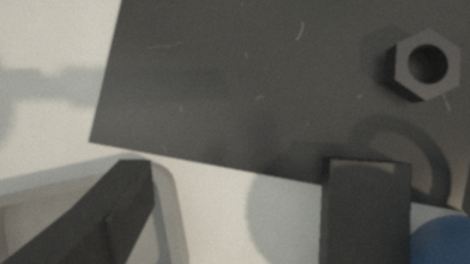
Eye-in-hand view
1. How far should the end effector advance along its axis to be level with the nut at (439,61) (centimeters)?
The nut at (439,61) is 12.4 cm ahead.
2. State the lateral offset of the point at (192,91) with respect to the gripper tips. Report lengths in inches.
Just about 2.4 in left.
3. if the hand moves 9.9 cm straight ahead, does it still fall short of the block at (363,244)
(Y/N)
N
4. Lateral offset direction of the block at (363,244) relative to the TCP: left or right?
Going by the photo, right.
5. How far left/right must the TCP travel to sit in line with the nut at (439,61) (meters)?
Roughly 0.094 m right for the nut at (439,61).
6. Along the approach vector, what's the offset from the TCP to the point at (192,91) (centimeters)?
12.2 cm from the fingertips.
